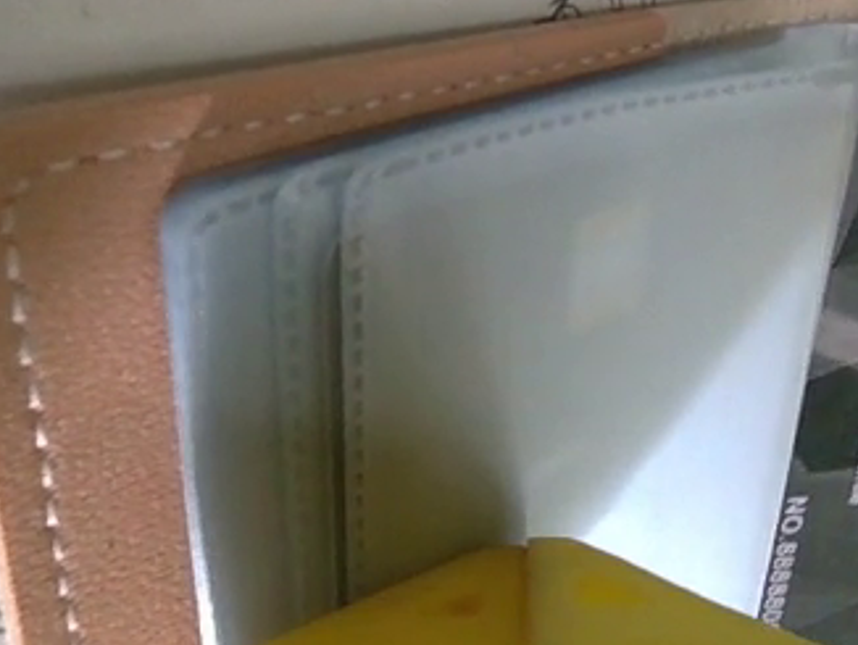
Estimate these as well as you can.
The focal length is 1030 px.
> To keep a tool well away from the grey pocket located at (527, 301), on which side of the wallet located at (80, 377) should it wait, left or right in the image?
left
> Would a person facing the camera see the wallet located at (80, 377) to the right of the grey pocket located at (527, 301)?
yes
